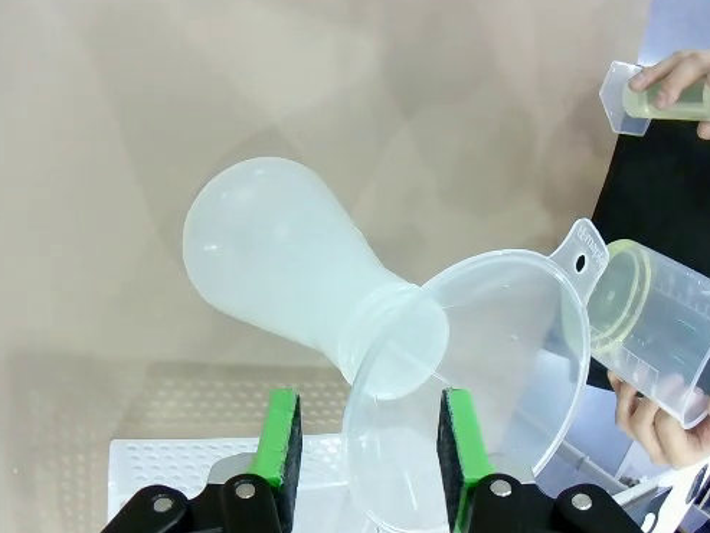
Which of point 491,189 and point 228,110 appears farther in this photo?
point 491,189

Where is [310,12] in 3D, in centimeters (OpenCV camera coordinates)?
(-2.8, -16.0, 30.3)

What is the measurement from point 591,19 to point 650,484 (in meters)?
1.107

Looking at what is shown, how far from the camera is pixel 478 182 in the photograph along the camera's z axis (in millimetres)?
413

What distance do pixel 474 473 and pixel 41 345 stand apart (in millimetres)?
281

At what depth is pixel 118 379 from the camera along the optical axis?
0.315 m

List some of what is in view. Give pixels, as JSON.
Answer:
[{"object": "clear conical flask", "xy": [287, 272]}, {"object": "clear funnel", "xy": [496, 353]}, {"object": "beaker", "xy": [674, 329]}]

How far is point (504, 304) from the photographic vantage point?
0.544 feet

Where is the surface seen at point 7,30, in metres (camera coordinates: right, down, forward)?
(-0.188, -0.131, 0.220)

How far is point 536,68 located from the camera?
0.406 metres

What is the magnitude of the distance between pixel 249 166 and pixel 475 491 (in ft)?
0.854

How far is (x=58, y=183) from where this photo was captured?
0.263 meters

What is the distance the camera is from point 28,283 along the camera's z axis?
268mm

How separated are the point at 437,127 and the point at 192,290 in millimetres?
209

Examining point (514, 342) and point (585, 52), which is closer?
point (514, 342)

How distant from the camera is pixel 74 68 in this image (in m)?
0.247

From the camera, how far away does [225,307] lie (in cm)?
33.8

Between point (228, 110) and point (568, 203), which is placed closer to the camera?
point (228, 110)
